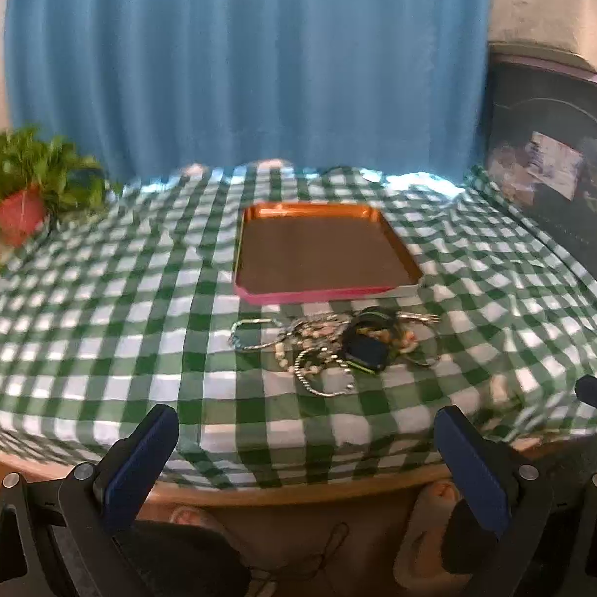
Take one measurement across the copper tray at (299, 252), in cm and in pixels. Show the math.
Actual span ≈ 26.4 cm
Edges: (236, 255), (405, 247)
Span in the image = sqrt((405 - 236)^2 + (255 - 247)^2) = 169 px
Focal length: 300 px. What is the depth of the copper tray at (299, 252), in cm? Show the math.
Depth = focal length * actual span / span in the image = 300 * 26.4 / 169 = 46.9 cm
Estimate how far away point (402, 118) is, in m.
0.565
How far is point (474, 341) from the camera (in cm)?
32.8
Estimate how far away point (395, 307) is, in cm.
36.8
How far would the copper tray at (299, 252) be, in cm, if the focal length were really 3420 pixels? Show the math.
Depth = focal length * actual span / span in the image = 3420 * 26.4 / 169 = 534.2 cm
